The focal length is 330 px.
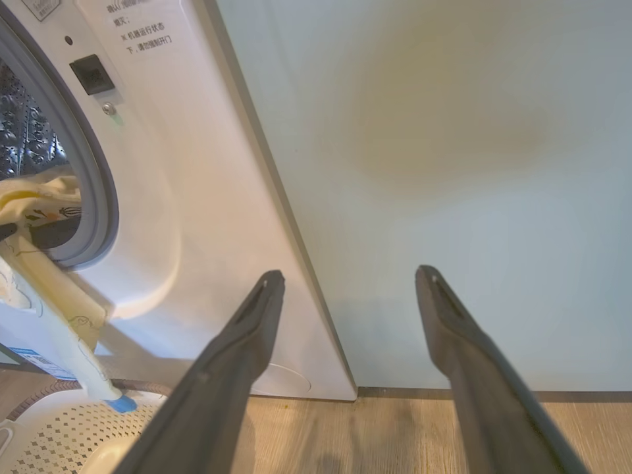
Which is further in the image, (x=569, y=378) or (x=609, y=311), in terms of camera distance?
(x=569, y=378)

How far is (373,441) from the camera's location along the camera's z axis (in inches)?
17.17

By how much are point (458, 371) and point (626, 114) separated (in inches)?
7.10

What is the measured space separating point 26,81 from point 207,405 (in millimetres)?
284

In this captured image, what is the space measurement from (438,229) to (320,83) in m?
0.126

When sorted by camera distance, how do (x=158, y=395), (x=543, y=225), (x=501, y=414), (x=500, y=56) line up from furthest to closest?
1. (x=158, y=395)
2. (x=543, y=225)
3. (x=500, y=56)
4. (x=501, y=414)

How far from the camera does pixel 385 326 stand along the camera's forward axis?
12.49 inches

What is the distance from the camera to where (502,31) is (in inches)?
5.52

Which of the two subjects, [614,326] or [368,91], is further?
[614,326]

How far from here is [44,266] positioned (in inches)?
14.74

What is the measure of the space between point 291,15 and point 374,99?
58mm

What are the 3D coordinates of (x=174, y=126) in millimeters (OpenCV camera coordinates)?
(-89, -70, 213)

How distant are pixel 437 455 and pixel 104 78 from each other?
1.724 ft

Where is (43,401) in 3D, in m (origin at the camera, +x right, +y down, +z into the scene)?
(-0.382, 0.232, 0.475)

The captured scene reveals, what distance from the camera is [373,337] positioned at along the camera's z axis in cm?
33.4

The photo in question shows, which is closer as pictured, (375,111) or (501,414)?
(501,414)

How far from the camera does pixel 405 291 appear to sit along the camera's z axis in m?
0.277

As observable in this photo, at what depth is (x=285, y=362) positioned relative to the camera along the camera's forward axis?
408 mm

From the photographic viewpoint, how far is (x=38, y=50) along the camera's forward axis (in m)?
0.222

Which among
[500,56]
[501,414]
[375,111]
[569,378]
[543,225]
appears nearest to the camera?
[501,414]

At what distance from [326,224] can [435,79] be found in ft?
0.400

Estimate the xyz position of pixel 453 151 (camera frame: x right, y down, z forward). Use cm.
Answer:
(8.3, -5.1, 18.4)

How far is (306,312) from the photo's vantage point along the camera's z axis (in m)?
0.325
